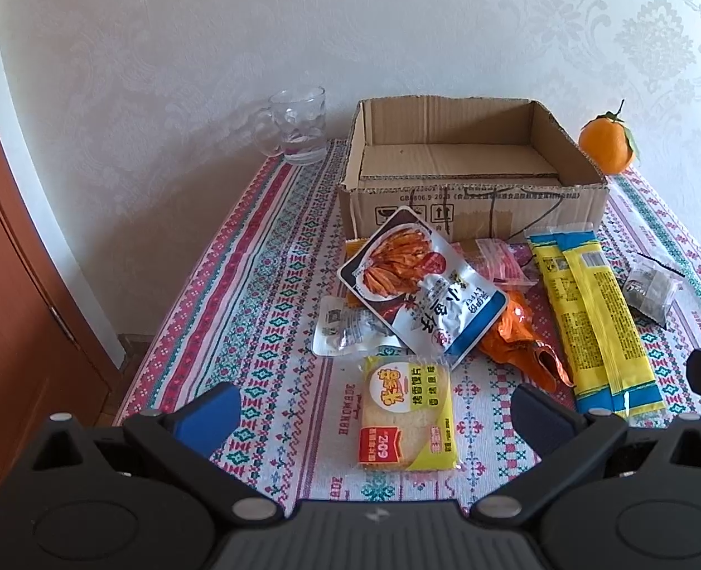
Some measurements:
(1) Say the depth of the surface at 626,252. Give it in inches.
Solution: 14.4 inches
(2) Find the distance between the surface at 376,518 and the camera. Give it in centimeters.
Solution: 5.8 centimeters
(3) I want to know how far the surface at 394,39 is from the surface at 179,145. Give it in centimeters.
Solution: 39.6 centimeters
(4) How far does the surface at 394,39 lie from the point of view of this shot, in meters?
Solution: 0.511 meters
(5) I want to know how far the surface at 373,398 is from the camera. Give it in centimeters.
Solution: 25.6 centimeters
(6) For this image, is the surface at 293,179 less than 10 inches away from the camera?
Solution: Nope
